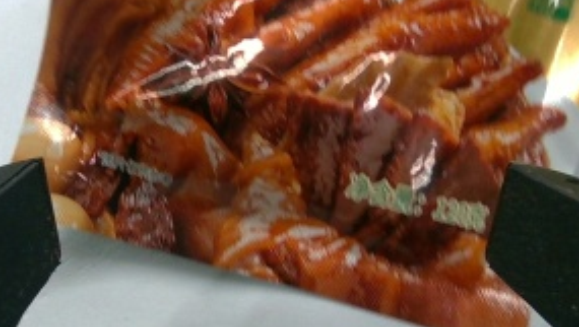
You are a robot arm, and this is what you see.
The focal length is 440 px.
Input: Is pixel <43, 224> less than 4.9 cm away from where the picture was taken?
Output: No
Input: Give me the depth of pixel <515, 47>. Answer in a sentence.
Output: The camera is separated from pixel <515, 47> by 16.2 cm.
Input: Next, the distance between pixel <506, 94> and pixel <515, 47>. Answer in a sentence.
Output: The distance of pixel <506, 94> from pixel <515, 47> is about 1.8 cm.
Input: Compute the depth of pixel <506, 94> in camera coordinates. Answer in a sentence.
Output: From the lens, pixel <506, 94> is about 15.8 cm away.
